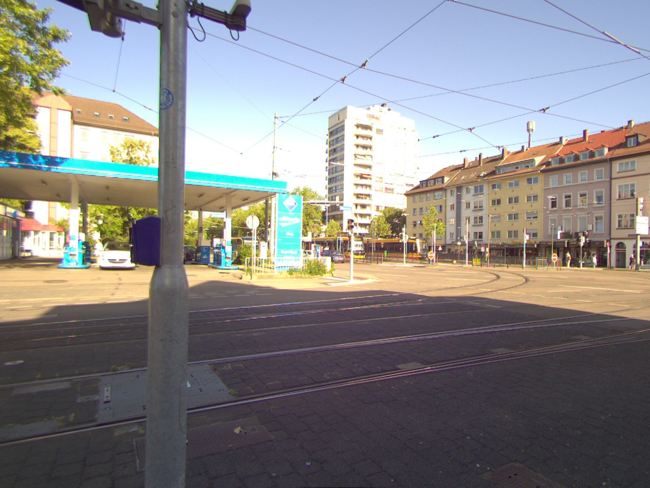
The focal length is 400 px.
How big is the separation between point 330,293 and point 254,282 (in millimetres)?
4839

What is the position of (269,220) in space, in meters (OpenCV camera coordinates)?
(-4.48, -1.80, 32.66)

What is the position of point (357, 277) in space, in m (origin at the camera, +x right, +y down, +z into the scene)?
(1.58, 1.57, 19.17)

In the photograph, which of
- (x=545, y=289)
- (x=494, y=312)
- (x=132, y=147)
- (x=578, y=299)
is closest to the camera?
(x=494, y=312)

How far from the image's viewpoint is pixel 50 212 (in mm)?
49797

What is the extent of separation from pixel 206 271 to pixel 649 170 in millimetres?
55857

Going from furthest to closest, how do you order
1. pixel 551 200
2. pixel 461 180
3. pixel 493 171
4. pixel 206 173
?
pixel 461 180 > pixel 493 171 > pixel 551 200 > pixel 206 173

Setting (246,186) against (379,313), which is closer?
(379,313)

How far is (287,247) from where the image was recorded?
65.5 feet

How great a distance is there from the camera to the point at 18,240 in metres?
38.9

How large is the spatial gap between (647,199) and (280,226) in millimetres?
52358

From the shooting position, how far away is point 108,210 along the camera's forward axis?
45.8 m

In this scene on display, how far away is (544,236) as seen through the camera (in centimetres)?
6127

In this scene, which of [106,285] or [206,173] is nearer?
[106,285]

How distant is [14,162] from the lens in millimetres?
18471

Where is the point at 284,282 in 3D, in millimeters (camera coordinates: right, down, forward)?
(-1607, 1506, 16364)

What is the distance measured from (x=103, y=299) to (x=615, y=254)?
206 feet

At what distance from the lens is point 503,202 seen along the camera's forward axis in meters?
68.0

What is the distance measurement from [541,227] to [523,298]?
2295 inches

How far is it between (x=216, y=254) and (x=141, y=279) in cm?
1077

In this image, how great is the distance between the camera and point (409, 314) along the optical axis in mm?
8132

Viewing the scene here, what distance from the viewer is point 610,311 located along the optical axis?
889cm

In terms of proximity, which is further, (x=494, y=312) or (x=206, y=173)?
(x=206, y=173)
